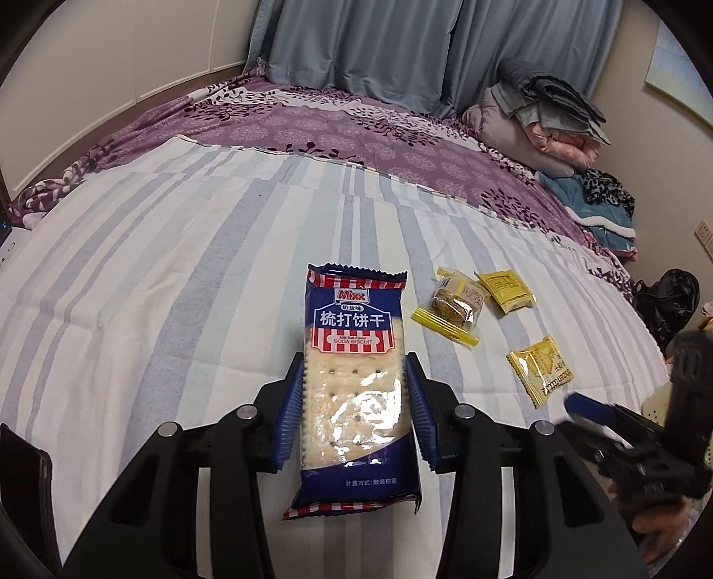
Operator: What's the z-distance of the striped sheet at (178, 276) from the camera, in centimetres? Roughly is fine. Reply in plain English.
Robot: The striped sheet at (178, 276) appears at a camera distance of 19 cm.
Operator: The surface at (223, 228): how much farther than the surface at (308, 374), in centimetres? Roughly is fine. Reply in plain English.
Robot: The surface at (223, 228) is more remote from the camera than the surface at (308, 374) by 13 cm.
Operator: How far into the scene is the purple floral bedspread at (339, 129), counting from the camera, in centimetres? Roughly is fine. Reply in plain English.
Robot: The distance from the camera to the purple floral bedspread at (339, 129) comes out to 68 cm.
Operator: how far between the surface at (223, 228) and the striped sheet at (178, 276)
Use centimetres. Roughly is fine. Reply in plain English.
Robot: The straight-line distance between the surface at (223, 228) and the striped sheet at (178, 276) is 7 cm.
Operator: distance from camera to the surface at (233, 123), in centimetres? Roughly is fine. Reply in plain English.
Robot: The distance between the lens and the surface at (233, 123) is 58 cm.
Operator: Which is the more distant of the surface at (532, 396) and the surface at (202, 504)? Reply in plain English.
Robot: Comparing the surface at (532, 396) with the surface at (202, 504), the object at greater depth is the surface at (532, 396).
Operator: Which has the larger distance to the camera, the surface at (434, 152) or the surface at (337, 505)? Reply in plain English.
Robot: Measured from the camera, the farther of the surface at (434, 152) and the surface at (337, 505) is the surface at (434, 152).
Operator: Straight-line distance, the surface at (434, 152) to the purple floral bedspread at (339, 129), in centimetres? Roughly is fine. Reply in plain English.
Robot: The actual distance between the surface at (434, 152) and the purple floral bedspread at (339, 129) is close to 31 cm.
